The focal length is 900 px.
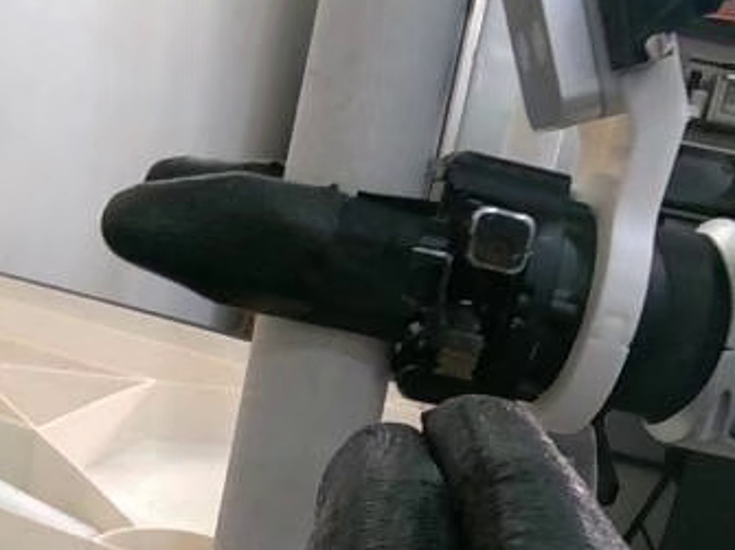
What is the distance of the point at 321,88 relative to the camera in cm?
20.7

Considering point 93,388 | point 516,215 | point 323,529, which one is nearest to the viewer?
point 323,529

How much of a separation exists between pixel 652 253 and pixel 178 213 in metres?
0.111

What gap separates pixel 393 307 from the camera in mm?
196

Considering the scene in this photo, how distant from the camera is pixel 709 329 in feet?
0.715

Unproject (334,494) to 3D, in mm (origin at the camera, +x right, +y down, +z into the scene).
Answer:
(-3, 20, 79)

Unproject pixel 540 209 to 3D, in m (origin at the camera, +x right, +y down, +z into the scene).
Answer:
(0.040, -0.015, 0.205)

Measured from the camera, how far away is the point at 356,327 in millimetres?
200

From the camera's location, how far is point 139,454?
41.2 cm

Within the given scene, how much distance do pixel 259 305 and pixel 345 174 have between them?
35 millimetres

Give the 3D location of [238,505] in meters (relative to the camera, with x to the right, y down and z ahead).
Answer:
(-0.033, 0.059, 0.224)

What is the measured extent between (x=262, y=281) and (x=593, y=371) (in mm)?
77

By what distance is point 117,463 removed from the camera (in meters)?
0.396

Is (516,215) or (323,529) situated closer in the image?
(323,529)

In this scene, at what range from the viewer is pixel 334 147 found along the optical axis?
0.672ft

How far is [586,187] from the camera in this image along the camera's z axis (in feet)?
0.703

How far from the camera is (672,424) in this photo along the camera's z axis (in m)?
0.230

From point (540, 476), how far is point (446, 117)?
150mm

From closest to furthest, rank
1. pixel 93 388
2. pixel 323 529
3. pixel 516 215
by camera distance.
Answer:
pixel 323 529, pixel 516 215, pixel 93 388

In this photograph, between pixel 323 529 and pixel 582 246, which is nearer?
pixel 323 529

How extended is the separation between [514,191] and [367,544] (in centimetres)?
14.8

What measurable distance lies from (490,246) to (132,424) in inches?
10.86
